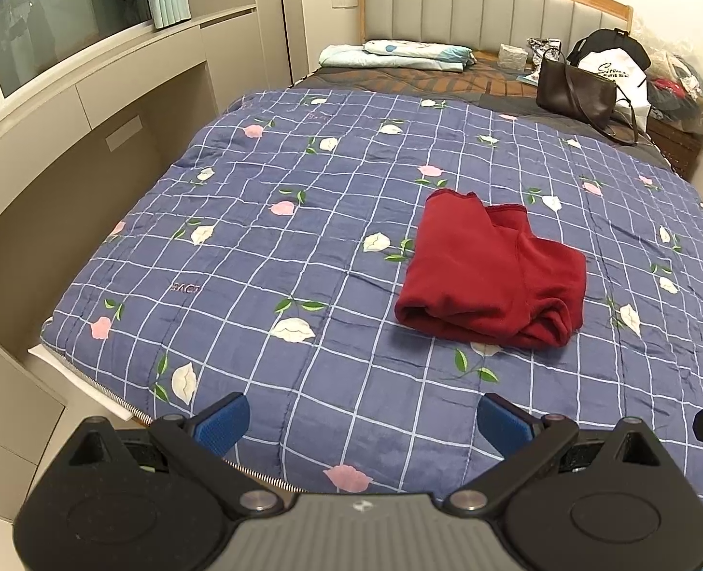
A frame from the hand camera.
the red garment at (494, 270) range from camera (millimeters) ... 452
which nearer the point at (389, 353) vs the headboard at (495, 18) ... point at (389, 353)
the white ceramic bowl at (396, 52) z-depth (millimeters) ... Not in frame.
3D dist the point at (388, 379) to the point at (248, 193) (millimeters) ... 483
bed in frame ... Yes.
